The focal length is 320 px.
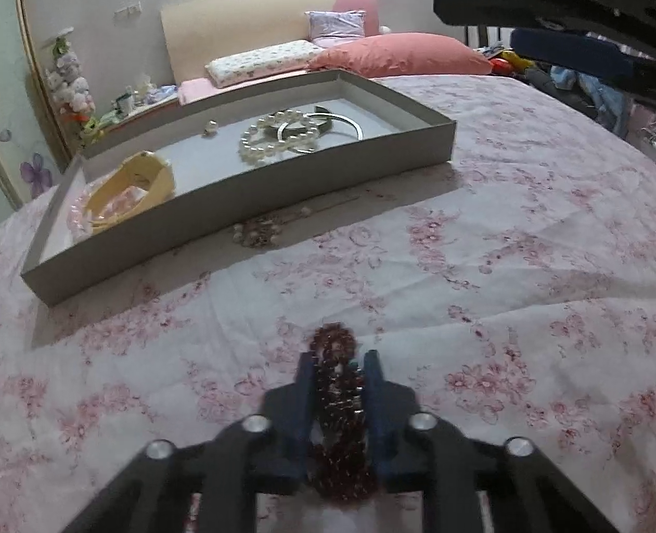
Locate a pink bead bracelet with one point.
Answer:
[80,216]

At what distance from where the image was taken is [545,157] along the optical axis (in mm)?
245

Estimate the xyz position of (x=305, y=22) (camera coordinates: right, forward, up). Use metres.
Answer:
(-0.167, 1.667, 1.630)

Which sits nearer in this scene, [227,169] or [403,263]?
[403,263]

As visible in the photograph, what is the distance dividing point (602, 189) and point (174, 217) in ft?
1.150

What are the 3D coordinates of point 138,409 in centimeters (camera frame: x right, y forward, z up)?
(-8.7, 11.5, -6.3)

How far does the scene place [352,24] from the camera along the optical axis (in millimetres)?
1714

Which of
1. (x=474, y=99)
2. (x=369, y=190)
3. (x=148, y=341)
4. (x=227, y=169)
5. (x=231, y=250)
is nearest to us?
(x=148, y=341)

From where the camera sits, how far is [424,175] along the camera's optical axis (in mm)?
218

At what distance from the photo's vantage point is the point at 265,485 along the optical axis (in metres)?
0.061

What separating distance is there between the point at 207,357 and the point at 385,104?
27.0cm

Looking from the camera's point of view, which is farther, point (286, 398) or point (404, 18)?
point (404, 18)

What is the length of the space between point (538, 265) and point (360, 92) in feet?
0.847

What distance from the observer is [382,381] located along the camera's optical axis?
97mm

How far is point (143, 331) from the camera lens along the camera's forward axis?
144 millimetres

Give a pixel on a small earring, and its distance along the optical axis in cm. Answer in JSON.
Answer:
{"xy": [209, 127], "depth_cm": 29.6}

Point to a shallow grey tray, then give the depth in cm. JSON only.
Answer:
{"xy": [246, 200], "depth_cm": 18.2}

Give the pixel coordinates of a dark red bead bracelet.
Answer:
(337, 414)

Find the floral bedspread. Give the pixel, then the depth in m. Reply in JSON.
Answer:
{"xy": [523, 267], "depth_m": 0.155}

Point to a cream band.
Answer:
[138, 186]

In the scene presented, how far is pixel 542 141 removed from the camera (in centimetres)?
27.1

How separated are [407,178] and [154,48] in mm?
2105

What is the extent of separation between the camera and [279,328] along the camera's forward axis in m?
0.141
